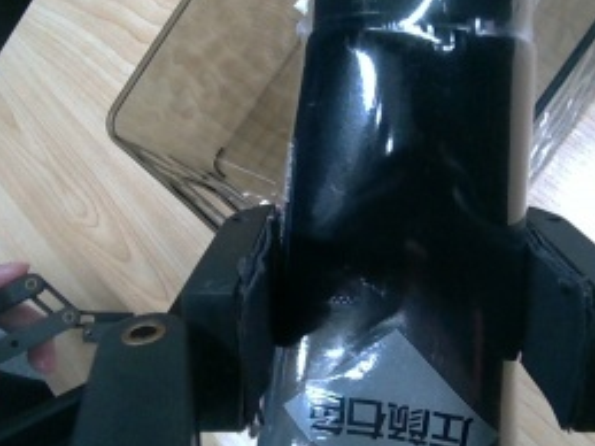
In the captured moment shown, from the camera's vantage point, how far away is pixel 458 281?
0.077 meters

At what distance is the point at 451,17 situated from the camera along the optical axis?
77mm

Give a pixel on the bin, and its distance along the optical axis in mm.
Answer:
[194,77], 248 mm

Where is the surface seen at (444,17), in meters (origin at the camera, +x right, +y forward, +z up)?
(0.023, 0.077, 0.033)

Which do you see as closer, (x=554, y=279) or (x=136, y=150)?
(x=554, y=279)

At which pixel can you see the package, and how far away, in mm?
(403, 155), 79 mm

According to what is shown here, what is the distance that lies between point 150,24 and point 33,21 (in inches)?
4.71

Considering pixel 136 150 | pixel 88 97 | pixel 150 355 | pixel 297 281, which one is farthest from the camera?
pixel 88 97

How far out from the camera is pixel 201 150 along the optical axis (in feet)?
0.924

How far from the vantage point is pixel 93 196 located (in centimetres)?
33.6

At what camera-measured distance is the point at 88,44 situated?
0.361m

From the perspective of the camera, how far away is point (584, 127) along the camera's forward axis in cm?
20.5

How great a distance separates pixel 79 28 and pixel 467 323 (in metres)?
0.376

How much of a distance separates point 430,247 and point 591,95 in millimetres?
166

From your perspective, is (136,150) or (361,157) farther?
(136,150)

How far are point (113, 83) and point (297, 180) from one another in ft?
0.972

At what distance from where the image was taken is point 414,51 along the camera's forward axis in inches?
3.07

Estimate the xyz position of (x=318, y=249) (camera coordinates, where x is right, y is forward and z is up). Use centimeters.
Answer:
(0.4, 8.3, -0.4)

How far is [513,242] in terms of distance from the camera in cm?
8.1
